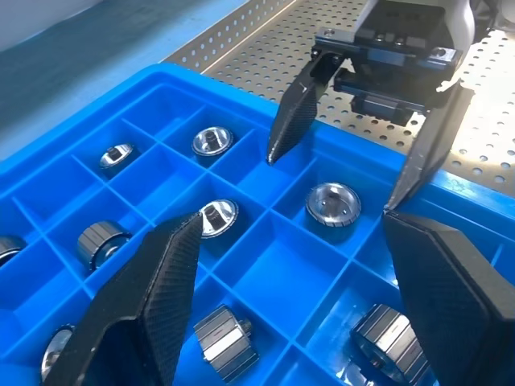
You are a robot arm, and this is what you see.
Before I do anything, I need to know how wide the faceted silver metal roller at [333, 204] is. Answer in a sentence.

To grasp the faceted silver metal roller at [333, 204], the gripper must open about 3.4 centimeters.

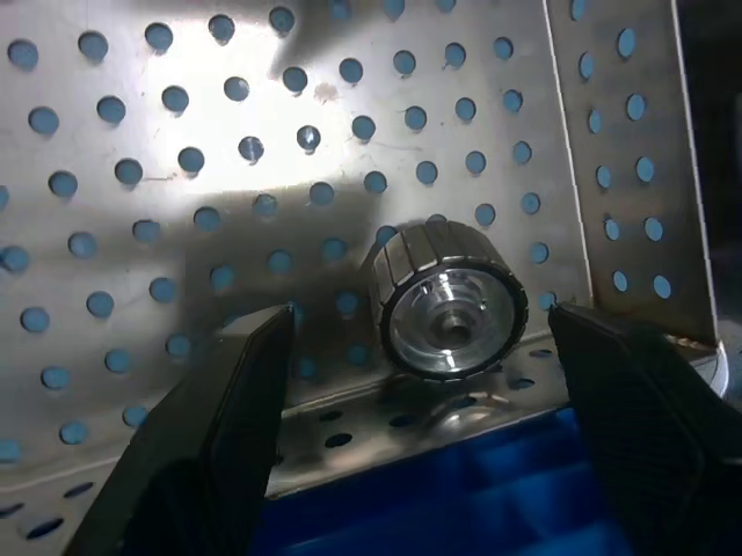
Before I do anything, I need to know how wide the ribbed silver roller is. Answer in a sentence.

To grasp the ribbed silver roller, the gripper must open about 3.7 centimeters.

